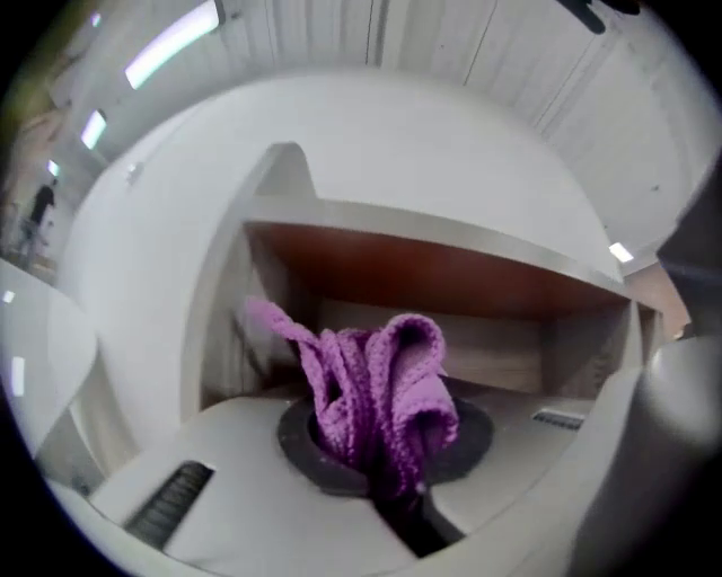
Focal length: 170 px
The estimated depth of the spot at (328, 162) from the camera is 0.248 metres.
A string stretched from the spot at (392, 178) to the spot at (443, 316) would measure 0.223 metres.
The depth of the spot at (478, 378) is 0.162 metres.
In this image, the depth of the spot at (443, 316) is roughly 0.180 metres.
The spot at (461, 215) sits 0.234 metres from the camera.
